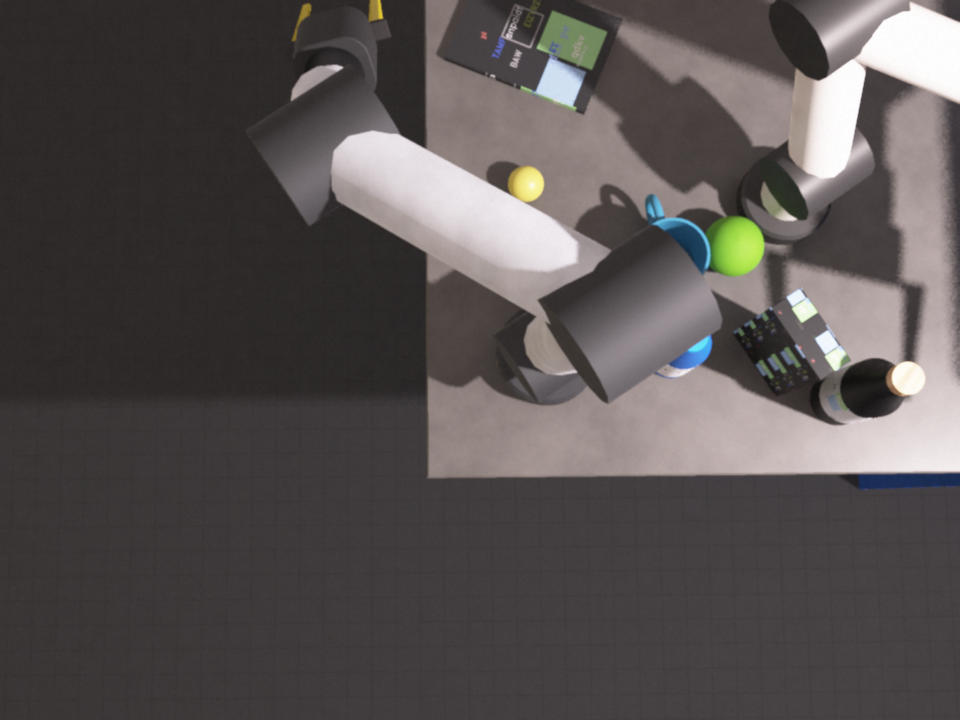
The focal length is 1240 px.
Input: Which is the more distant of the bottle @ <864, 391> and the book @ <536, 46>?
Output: The book is further.
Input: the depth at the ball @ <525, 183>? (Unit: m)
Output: Around 1.37 m.
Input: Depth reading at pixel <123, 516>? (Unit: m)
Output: Its depth is about 2.30 m.
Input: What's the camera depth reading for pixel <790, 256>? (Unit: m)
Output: Somewhere near 1.40 m.
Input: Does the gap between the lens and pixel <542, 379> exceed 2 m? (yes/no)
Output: No.
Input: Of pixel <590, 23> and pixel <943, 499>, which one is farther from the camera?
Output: Pixel <943, 499>, I'd say.
